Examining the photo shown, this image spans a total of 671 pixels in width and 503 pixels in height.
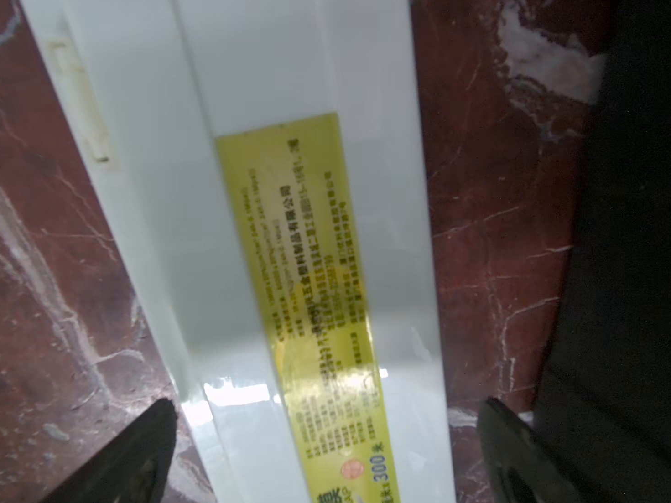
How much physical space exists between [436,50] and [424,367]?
0.329ft

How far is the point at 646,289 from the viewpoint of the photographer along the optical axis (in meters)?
0.10

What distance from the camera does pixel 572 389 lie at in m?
0.14

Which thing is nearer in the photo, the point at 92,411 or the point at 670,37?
the point at 670,37

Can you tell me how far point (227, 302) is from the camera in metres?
0.08

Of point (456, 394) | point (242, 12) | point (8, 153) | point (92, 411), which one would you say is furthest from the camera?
point (456, 394)

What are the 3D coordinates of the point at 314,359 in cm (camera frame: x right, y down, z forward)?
(-0.7, 3.0, 9.3)

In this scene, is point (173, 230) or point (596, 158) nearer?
point (173, 230)

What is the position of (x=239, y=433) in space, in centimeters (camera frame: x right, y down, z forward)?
(-3.0, 5.2, 9.6)

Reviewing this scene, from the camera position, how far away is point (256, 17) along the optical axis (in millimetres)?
66

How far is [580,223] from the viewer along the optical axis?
0.13 m

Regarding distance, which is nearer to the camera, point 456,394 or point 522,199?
point 522,199

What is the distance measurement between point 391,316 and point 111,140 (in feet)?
0.28

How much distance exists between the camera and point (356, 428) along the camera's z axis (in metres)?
0.10

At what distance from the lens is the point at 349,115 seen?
0.248 ft

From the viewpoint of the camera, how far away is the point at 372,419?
10.4 cm

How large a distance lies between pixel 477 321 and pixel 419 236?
0.07 metres

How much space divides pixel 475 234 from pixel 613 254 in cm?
4.6

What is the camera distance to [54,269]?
0.10m

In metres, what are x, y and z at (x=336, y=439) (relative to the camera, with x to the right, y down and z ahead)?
(0.000, 0.058, 0.103)

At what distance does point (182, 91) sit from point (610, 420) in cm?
17.3

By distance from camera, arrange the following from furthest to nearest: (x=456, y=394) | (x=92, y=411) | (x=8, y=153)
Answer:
(x=456, y=394)
(x=92, y=411)
(x=8, y=153)

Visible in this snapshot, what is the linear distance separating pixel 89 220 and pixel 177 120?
0.06 metres
